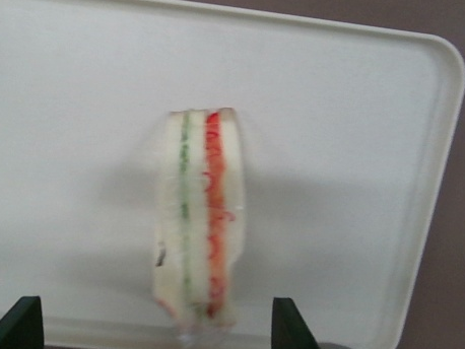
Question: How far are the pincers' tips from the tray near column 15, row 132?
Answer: 18.6 cm.

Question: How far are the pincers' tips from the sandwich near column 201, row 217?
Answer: 7.3 cm.

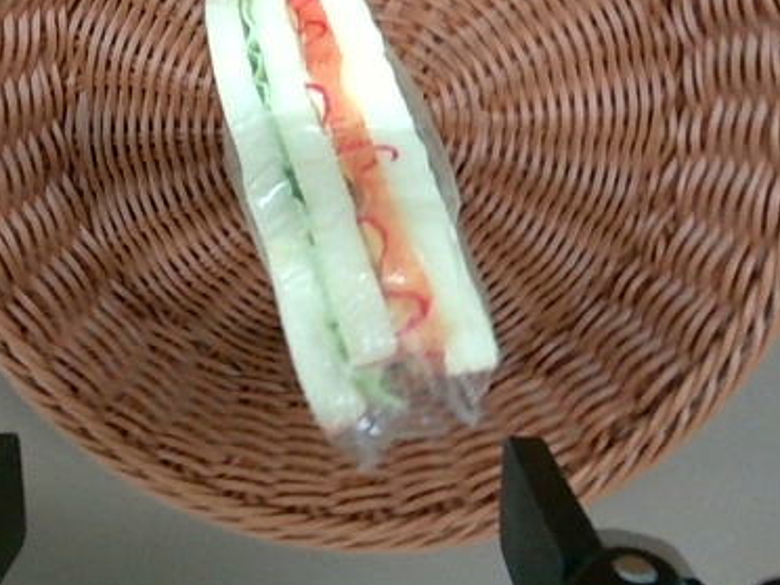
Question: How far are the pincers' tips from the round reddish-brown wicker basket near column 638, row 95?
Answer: 19.1 cm.

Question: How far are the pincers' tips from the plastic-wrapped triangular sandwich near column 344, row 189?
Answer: 7.1 cm.

